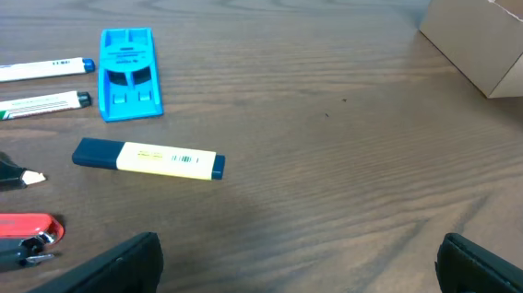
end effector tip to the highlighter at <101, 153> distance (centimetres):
21.0
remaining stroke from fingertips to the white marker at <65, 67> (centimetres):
23.7
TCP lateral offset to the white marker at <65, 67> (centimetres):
left by 24.0
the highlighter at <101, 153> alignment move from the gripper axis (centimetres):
left by 15.5, down by 3.9
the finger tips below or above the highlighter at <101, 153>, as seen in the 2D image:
below
